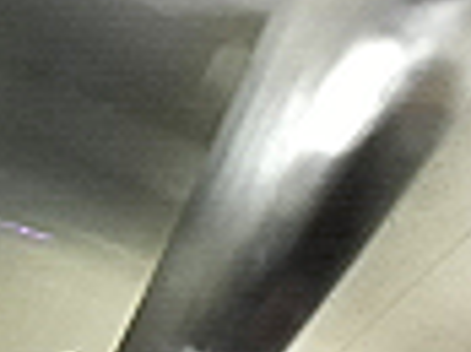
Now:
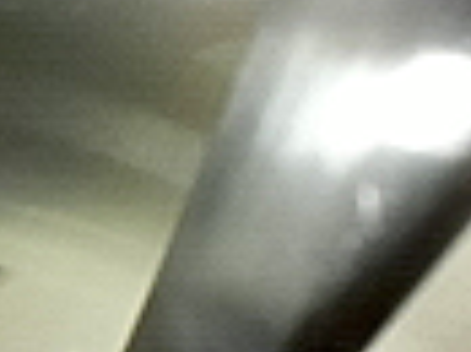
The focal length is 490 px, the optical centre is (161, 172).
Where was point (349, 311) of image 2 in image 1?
on the gripper
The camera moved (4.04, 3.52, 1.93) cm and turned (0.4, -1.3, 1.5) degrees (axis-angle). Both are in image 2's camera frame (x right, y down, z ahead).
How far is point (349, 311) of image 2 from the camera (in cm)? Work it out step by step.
Same point in image 1: it moves with the camera, so can't triangulate
Depth ≈ 7.3 cm
